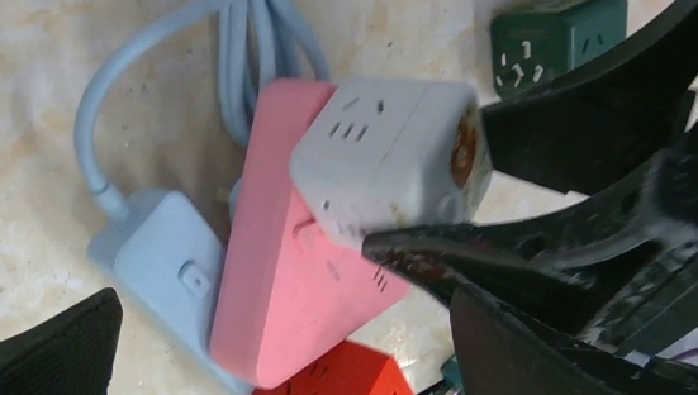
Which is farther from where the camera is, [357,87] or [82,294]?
[82,294]

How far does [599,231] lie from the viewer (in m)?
0.144

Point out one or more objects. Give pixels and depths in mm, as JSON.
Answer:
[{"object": "grey cube adapter", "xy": [389, 158], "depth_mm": 197}, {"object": "blue strip", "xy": [167, 266], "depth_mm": 224}]

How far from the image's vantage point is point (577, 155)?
21.1 centimetres

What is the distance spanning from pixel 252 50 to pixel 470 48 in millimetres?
155

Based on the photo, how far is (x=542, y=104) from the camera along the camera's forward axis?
203 mm

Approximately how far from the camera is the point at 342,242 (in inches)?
8.93

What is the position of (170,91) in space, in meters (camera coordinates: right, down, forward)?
(-0.085, -0.050, 0.253)

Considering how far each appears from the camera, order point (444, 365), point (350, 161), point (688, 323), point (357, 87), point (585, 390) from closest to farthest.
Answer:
point (585, 390) → point (688, 323) → point (350, 161) → point (357, 87) → point (444, 365)

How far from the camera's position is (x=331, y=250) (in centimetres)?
25.1

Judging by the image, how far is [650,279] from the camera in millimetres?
141

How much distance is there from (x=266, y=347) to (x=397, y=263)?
69 millimetres

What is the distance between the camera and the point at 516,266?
17.3 cm

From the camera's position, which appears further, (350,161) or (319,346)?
(319,346)

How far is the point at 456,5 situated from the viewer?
13.65 inches

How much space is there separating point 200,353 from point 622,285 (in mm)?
173

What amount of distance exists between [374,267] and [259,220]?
0.260ft

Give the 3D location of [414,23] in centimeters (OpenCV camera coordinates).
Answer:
(3.7, -10.1, 33.1)
